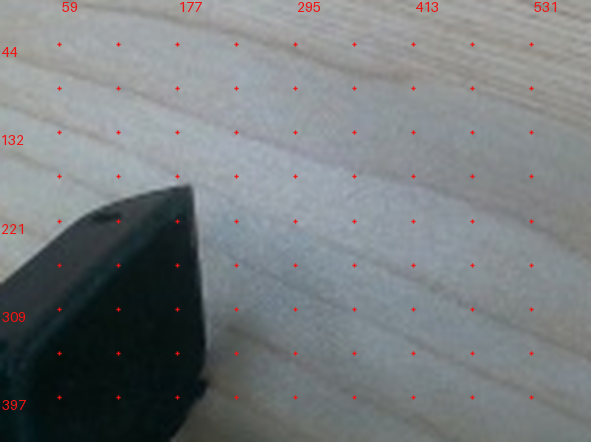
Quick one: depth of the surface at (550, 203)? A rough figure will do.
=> 0.11 metres
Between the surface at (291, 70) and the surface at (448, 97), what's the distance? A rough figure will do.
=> 0.02 metres
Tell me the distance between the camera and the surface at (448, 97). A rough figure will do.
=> 0.12 metres
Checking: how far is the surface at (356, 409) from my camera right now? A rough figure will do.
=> 0.10 metres
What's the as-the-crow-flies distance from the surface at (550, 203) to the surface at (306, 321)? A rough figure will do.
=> 0.04 metres
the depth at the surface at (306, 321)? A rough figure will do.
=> 0.11 metres
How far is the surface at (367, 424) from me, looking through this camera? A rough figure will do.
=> 0.10 metres
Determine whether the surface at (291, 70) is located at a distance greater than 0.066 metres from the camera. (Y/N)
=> Y
